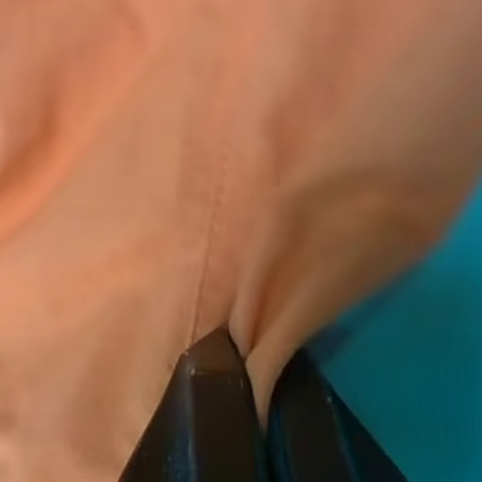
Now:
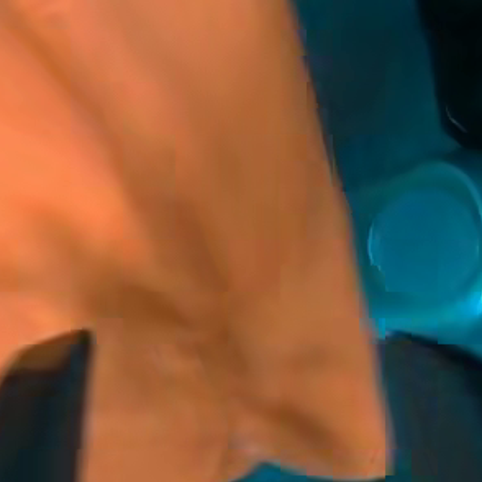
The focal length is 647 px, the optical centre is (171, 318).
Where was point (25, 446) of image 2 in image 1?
on the gripper
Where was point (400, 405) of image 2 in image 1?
on the gripper
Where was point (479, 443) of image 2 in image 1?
on the gripper
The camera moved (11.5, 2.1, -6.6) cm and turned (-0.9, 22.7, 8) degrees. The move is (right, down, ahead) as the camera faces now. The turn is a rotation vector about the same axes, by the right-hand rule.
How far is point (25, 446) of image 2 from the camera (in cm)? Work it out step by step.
Match in image 1: it moves with the camera, so can't triangulate
Estimated depth ≈ 7.3 cm
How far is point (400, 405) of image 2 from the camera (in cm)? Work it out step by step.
Match in image 1: it moves with the camera, so can't triangulate
Estimated depth ≈ 10.5 cm
